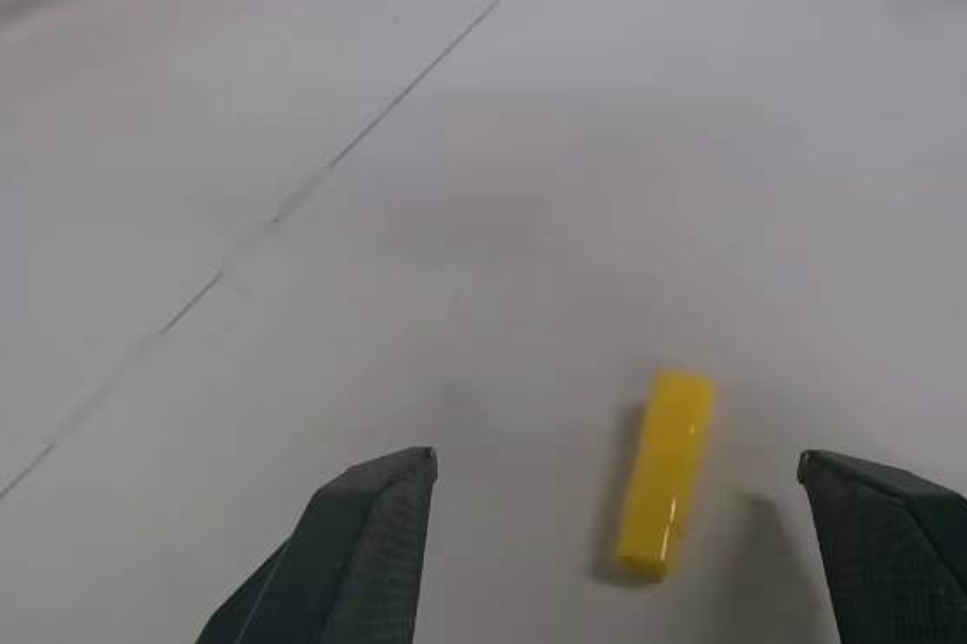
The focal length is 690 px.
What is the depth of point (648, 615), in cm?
10.6
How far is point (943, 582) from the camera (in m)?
0.065
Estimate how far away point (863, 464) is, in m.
0.093
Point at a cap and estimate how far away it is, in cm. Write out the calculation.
Location: (665, 473)
Opposite edges: (637, 578), (687, 372)
Apparent size = √((687 − 637)² + (578 − 372)²) = 212 px
Actual size ≈ 3.6 cm
Distance from the camera = focal length × actual size / apparent size = 690 × 3.6 / 212 = 11.7 cm
